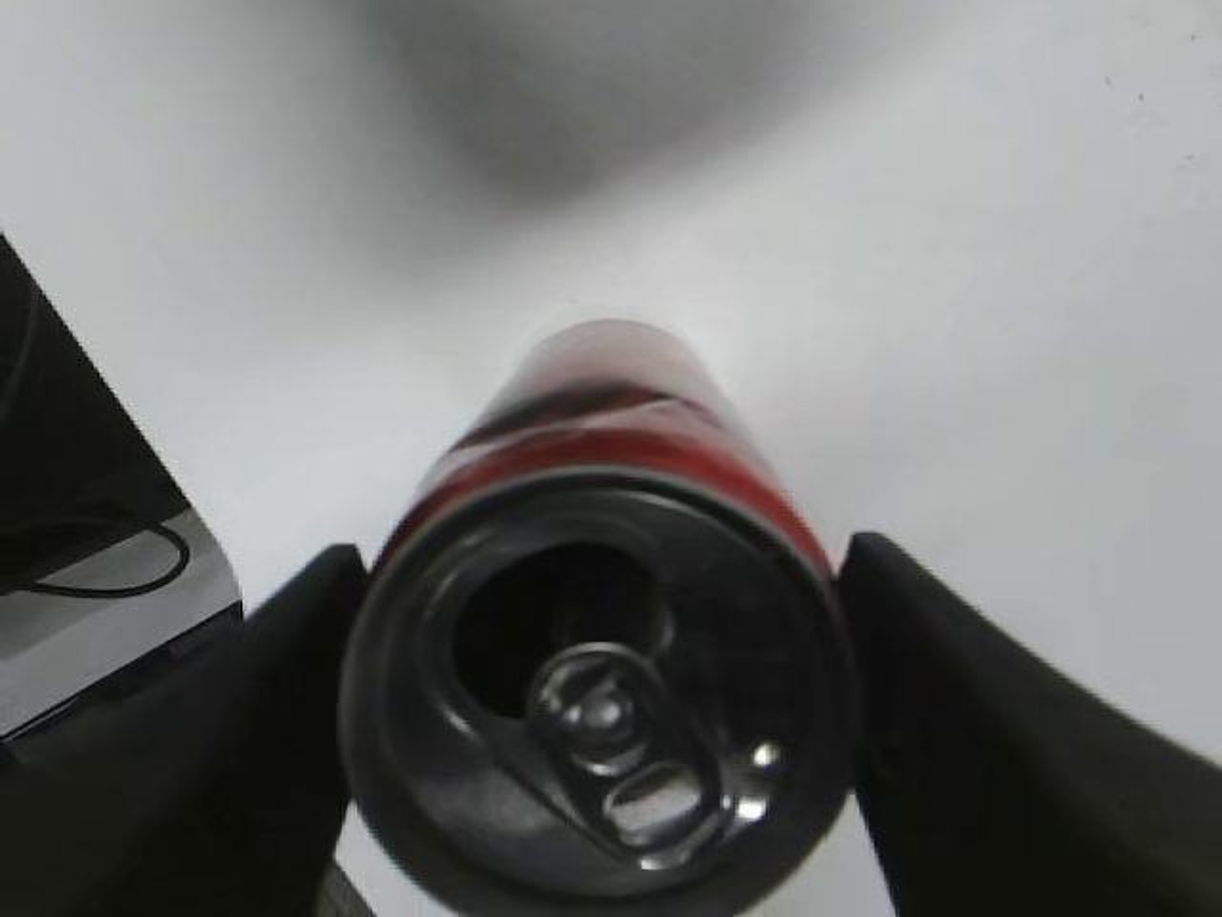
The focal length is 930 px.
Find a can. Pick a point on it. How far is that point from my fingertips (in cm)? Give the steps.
Where the fingertips would meet: at (606, 620), depth ≈ 12.1 cm
Can: at (600, 692), depth ≈ 9.2 cm
Ahead = object depth - fingertip depth = 9.2 - 12.1 = -2.9 cm
Right of the fingertips ≈ 0.0 cm
Down from the fingertips ≈ 0.1 cm
Distance = √(ahead² + right² + down²) = √((-2.9)² + 0.0² + 0.1²) = 2.9 cm
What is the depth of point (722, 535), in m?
0.094
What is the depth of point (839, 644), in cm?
9.6
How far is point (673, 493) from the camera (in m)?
0.093
